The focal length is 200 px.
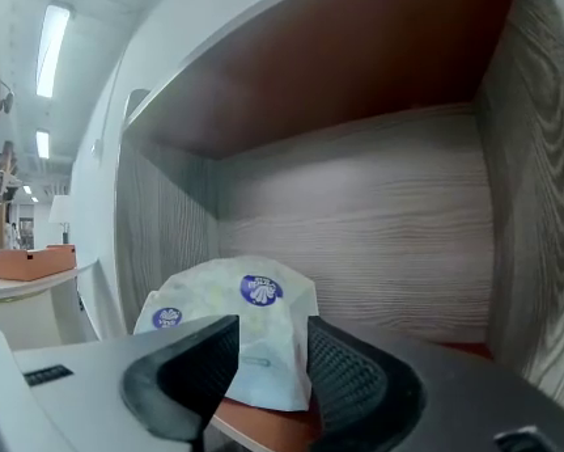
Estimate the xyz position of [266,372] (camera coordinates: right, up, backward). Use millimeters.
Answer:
(-8, -82, -96)

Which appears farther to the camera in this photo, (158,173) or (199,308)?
(158,173)

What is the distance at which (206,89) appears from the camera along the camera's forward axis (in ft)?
0.38

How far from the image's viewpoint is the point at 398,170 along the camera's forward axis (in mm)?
153

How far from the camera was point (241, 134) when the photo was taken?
0.636 feet

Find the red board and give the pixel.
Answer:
[271,427]

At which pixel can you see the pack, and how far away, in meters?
[242,326], 0.105 meters

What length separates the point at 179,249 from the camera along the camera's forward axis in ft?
0.72

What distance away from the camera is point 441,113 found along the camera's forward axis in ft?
0.42

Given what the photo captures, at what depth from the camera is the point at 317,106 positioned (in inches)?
5.83

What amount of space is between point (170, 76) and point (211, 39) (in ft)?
0.14

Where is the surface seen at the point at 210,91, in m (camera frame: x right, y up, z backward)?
(-0.050, 0.094, -0.116)

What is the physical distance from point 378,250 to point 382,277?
23 millimetres

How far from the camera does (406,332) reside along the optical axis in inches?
5.83

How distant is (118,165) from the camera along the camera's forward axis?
15.6 cm

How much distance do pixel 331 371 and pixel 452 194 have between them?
0.15 meters

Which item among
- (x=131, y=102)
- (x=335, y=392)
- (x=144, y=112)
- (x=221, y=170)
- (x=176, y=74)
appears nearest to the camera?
(x=335, y=392)

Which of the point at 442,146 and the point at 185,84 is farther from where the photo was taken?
the point at 442,146

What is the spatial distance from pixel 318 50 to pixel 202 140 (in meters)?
0.16
